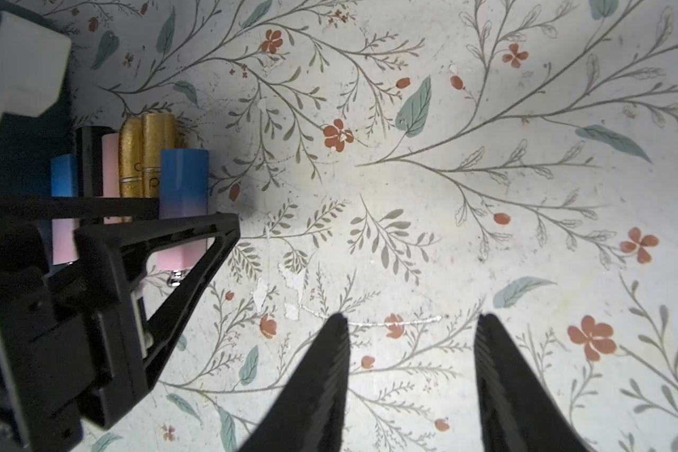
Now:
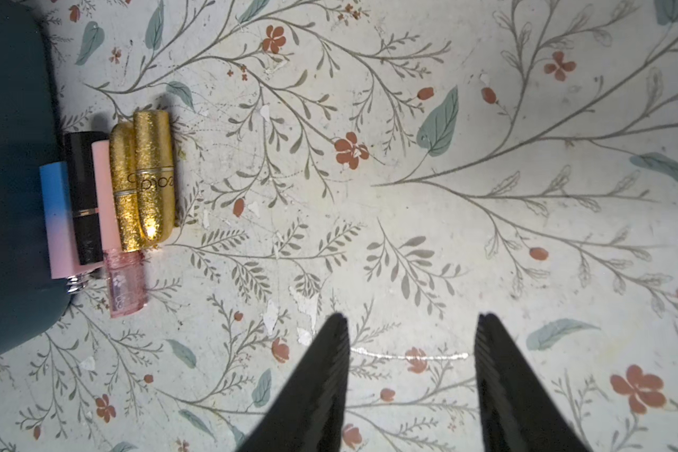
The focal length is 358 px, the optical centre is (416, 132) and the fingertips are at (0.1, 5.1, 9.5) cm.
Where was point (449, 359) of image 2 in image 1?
[424, 322]
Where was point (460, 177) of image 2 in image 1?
[433, 154]
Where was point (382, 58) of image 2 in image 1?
[366, 54]
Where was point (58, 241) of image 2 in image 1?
[62, 227]
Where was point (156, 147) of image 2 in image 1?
[161, 140]
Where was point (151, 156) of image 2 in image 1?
[155, 148]
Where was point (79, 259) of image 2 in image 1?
[81, 245]
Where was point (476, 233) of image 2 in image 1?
[448, 204]
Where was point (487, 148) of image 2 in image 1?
[456, 128]
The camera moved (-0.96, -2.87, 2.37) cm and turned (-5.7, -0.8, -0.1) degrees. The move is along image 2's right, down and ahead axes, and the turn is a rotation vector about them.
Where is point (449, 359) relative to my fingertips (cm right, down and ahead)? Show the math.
Same point in image 1: (424, 322)
Lens distortion: small
Corrected for the turn = (424, 322) rotated by (5.7, 0.8, 0.1) degrees = (428, 279)
Parallax in y = 279 - 359 = -80 px
Pixels from centre = 279 - 132 = 147 px
Depth = (focal length * move down - pixels from centre * move ahead) / parallax = (358 * (-2.87) - 147 * 2.37) / (-80) = (-1027.46 - 348.39) / (-80) = -1375.85 / (-80) = 17.2 cm
Right of the camera ≈ 1.6 cm
Down from the camera ≈ 10.2 cm
From the fingertips = (right, down, depth) - fingertips = (1.6, 10.2, 17.2) - (0.1, 5.1, 9.5) = (1.5, 5.1, 7.7) cm
If I closed now, would that point be between the fingertips? no
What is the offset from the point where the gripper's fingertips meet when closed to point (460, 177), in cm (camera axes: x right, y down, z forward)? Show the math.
Same point in image 1: (433, 154)
Lens distortion: small
Corrected for the turn = (433, 154) rotated by (5.7, 0.8, 0.1) degrees = (438, 118)
Parallax in y = 118 - 177 = -59 px
Pixels from centre = 118 - 132 = -14 px
Depth = (focal length * move down - pixels from centre * move ahead) / parallax = (358 * (-2.87) - (-14) * 2.37) / (-59) = (-1027.46 - (-33.18)) / (-59) = -994.28 / (-59) = 16.9 cm
Right of the camera = (x - centre x) * depth / focal length = (460 - 416) * 16.9 / 358 = 2.1 cm
Down from the camera = (y - centre y) * depth / focal length = (177 - 132) * 16.9 / 358 = 2.1 cm
From the fingertips = (right, down, depth) - fingertips = (2.1, 2.1, 16.9) - (0.1, 5.1, 9.5) = (2.0, -3.0, 7.4) cm
If I closed now, would that point be between the fingertips? no
